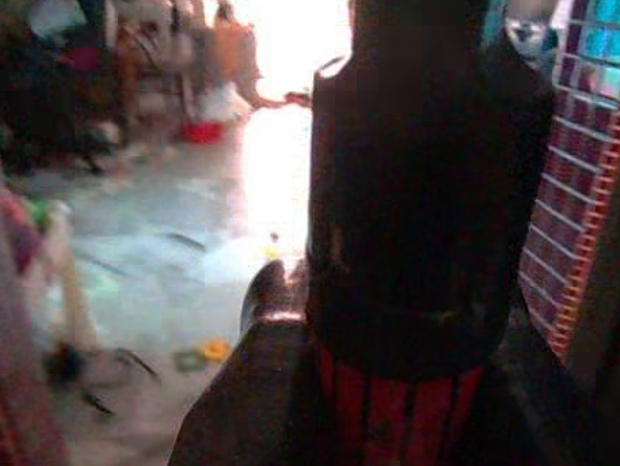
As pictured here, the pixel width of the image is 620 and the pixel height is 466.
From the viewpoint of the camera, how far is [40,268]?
1.043 meters

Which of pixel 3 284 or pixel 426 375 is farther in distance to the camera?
pixel 3 284

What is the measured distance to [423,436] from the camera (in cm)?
6.6

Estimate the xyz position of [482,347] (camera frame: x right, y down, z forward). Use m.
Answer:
(0.020, 0.013, 0.062)

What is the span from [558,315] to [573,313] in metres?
0.031

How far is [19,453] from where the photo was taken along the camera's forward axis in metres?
0.771

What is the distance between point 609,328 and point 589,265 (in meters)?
0.147

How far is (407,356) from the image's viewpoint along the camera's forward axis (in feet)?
0.198

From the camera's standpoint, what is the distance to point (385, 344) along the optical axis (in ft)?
0.197

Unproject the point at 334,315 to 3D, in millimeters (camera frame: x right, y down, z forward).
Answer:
(3, 9, 61)

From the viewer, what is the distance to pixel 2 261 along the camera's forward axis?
772 millimetres

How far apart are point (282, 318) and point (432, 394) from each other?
0.069 ft

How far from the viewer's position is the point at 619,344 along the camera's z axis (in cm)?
92.5

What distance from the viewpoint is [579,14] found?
2.744ft

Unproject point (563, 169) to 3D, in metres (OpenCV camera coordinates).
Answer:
(0.415, -0.104, 0.887)

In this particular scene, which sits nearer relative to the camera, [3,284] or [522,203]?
[522,203]

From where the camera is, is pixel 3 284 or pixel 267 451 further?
pixel 3 284

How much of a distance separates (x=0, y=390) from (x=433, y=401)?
31.52 inches

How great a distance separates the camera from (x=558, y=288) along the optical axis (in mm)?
914
